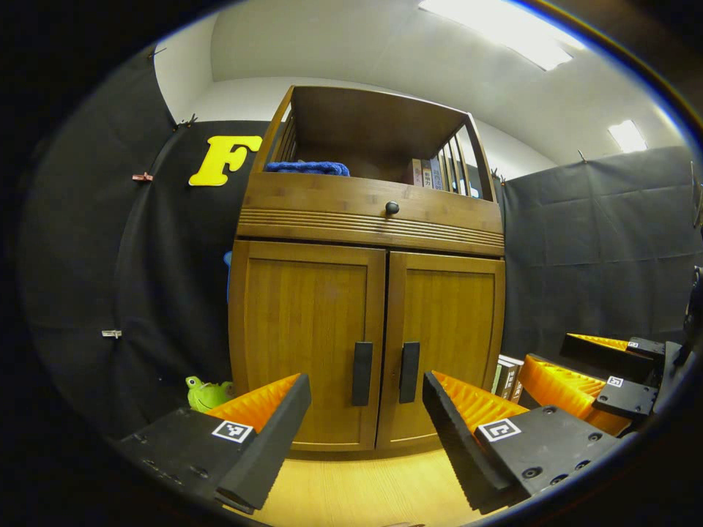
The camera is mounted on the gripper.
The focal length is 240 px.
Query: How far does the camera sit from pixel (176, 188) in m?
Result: 0.731
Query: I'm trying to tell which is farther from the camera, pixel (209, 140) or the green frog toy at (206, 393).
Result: pixel (209, 140)
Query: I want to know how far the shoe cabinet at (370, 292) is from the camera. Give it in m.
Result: 0.400
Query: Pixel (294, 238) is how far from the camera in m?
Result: 0.400
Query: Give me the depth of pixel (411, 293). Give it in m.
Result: 0.414
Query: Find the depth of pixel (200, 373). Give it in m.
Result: 0.678
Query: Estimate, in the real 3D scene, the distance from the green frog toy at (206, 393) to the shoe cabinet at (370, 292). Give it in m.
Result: 0.477
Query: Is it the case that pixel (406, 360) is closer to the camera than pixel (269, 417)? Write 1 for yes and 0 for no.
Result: 0
